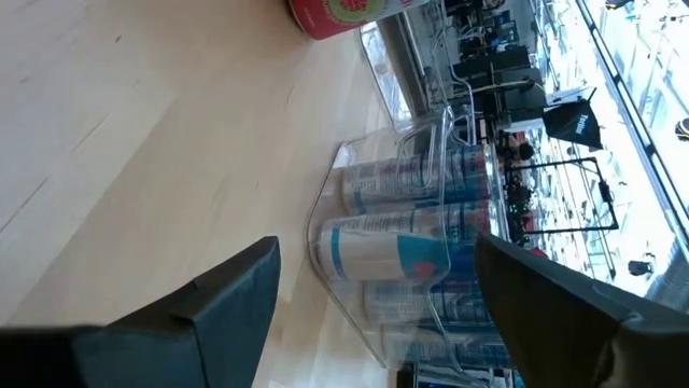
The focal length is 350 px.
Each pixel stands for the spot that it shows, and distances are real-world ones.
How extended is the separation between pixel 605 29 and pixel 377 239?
188.21 inches

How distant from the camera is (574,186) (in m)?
3.429

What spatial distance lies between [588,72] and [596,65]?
4.06 inches

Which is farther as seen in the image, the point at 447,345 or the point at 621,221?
the point at 621,221

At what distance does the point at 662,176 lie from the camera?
10.841 ft

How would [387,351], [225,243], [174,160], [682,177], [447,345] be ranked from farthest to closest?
1. [682,177]
2. [387,351]
3. [447,345]
4. [225,243]
5. [174,160]

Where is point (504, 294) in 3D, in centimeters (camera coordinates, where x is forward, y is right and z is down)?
(9.0, 4.2, 2.7)

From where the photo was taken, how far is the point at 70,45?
0.138m

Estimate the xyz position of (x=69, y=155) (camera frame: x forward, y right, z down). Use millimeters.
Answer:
(133, -105, -14)

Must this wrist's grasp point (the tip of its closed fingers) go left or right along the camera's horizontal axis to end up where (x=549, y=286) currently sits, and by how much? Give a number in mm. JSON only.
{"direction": "right", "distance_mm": 33}

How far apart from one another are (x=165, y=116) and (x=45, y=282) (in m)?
0.088

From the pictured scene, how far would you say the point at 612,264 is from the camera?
3.400 meters

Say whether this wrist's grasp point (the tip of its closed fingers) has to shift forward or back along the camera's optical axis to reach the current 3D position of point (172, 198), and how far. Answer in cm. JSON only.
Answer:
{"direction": "forward", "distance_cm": 6.3}

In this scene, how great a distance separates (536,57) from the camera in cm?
389.0

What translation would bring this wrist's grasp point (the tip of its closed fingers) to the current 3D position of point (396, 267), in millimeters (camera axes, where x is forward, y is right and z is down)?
(142, 28, 36)

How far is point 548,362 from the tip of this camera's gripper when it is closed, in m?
0.052

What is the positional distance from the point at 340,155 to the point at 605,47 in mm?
4625

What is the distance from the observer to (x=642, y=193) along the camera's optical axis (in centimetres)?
339.9

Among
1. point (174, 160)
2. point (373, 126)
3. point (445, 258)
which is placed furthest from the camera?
point (373, 126)

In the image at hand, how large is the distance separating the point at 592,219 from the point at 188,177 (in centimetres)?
404.8

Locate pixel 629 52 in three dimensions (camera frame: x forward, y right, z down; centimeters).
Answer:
(359.1, 298.3, -144.2)

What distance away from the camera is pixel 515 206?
3.487m

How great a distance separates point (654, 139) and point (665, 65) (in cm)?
74.1

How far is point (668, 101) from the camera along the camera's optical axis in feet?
11.122

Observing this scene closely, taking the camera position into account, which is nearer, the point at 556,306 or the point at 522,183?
the point at 556,306

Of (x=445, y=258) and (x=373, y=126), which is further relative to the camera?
(x=373, y=126)

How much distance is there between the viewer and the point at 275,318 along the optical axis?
9.06 inches
